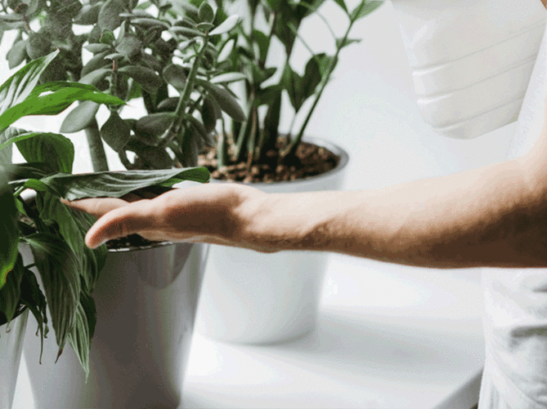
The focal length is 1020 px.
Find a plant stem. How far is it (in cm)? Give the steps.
Location: (320, 93)
Edges: (287, 155), (353, 21)
Apparent size = √((353 - 287)² + (155 - 21)²) = 149 px
Physical size ≈ 16.8 cm
Distance = focal length · physical size / apparent size = 1020 · 16.8 / 149 = 115.0 cm
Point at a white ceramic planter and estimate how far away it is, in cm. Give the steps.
Location: (266, 280)
Edges: (227, 340), (344, 151)
Apparent size = √((344 - 227)² + (340 - 151)²) = 222 px
Physical size ≈ 23.6 cm
Distance = focal length · physical size / apparent size = 1020 · 23.6 / 222 = 108.4 cm
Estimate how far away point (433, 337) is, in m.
1.145
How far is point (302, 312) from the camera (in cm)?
110.7
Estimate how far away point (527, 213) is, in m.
0.649
